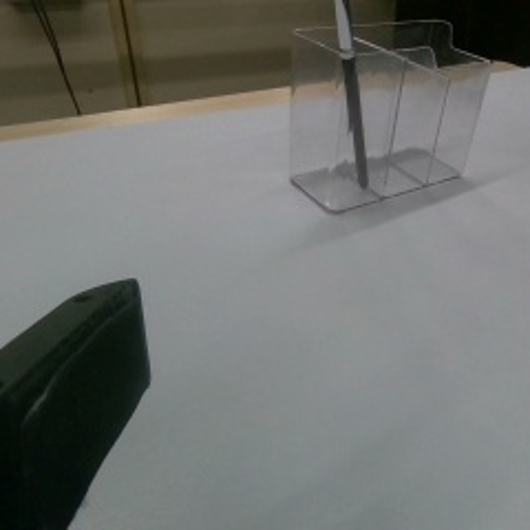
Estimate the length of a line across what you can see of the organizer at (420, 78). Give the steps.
Real size ≈ 13.1 cm
Edge pixels: (292, 115), (478, 115)
Size in pixels = 478 - 292 = 186 px
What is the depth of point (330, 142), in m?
0.290
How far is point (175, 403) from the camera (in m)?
0.195
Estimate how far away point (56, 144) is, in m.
0.373
